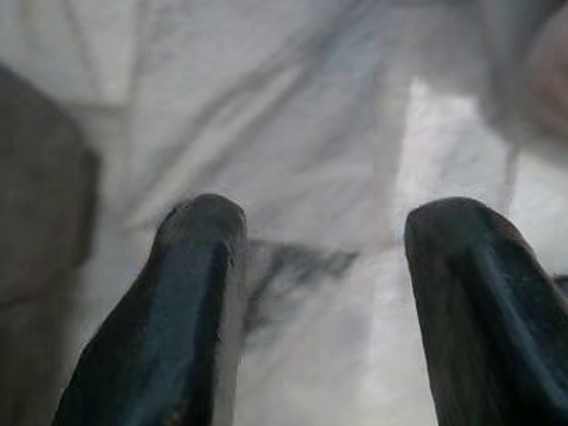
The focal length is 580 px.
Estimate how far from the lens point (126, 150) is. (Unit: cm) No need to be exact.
Roughly 65 cm
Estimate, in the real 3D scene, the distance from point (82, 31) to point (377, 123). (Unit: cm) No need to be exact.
Roughly 36 cm
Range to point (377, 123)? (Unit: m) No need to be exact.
Roughly 0.61 m
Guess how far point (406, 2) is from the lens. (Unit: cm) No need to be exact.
Roughly 60 cm
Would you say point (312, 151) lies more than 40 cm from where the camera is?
Yep
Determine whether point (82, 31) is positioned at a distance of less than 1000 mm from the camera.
Yep
